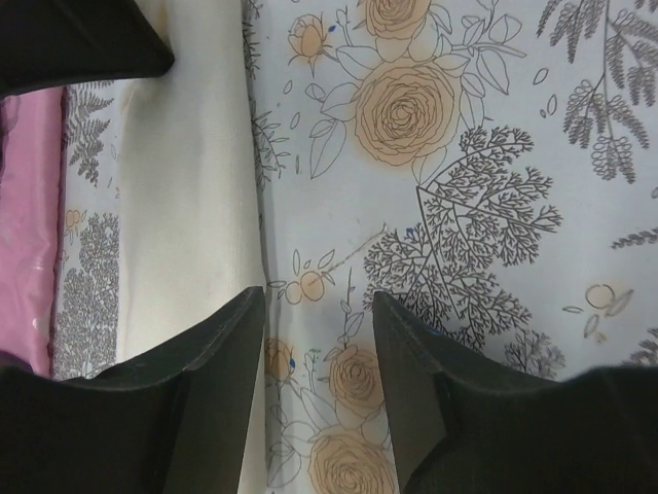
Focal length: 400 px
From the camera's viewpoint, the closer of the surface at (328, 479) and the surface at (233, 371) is the surface at (233, 371).
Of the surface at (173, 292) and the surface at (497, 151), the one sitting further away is the surface at (173, 292).
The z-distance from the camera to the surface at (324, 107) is 167 mm.
